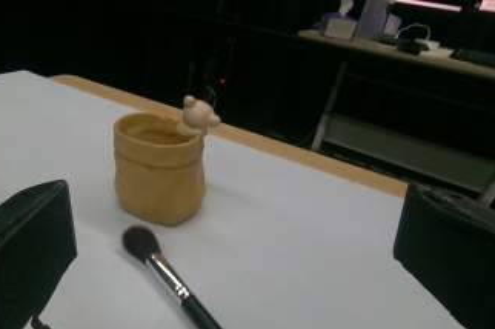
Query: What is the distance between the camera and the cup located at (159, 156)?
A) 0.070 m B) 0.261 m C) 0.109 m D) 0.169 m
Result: B
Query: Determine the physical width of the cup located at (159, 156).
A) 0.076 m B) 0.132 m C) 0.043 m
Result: A
